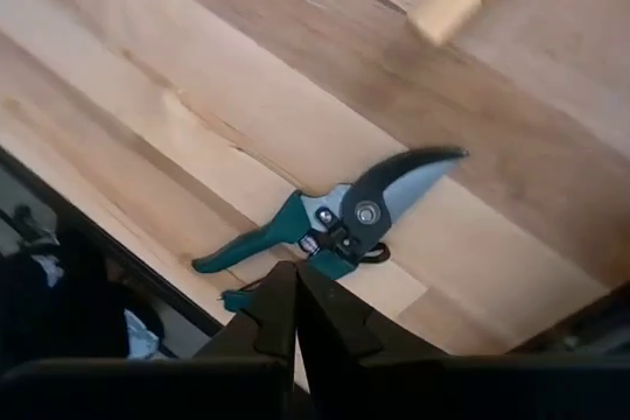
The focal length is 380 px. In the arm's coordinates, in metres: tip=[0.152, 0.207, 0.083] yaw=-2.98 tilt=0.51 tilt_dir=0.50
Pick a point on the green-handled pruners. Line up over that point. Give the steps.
Green-handled pruners: pixel (333, 222)
Spot straight below the gripper: (374, 165)
Error right in the image ≈ -0.015 m
Error up in the image ≈ -0.031 m
Image right, in the arm's axes = (cos(yaw), sin(yaw)) = (cos(-2.98), sin(-2.98)) = (-0.987, -0.161)
Image up, in the arm's axes = (-sin(yaw), cos(yaw)) = (0.161, -0.987)
Move = error right × image right + error up × image up = -0.015 × (-0.987, -0.161) + (-0.031) × (0.161, -0.987) = (0.010, 0.033) m
Target = tip + move = (0.152, 0.207) + (0.010, 0.033) = (0.162, 0.240) m
Length of the move = √(0.010² + 0.033²) = 0.034 m
Lined up to begin with (within 0.02 m)? 0.034 ≥ 0.02, so no
